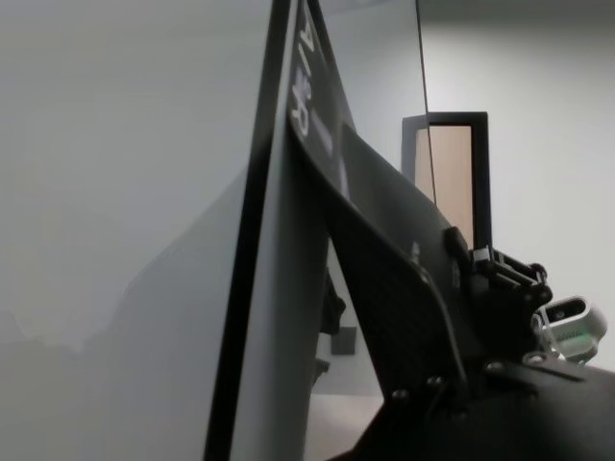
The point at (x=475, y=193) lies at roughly 1.99 m from the camera.
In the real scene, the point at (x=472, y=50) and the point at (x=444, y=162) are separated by 0.52 m, point to point.
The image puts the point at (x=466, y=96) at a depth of 2.17 m.
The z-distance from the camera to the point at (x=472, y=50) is 2.24 m.
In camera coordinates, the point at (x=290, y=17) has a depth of 0.21 m.
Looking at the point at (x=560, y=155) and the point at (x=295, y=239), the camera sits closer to the point at (x=295, y=239).
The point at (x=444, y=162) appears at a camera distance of 2.04 m.
